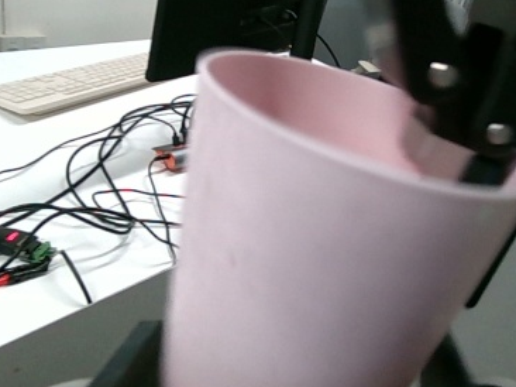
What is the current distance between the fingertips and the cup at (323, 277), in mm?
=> Approximately 80 millimetres.
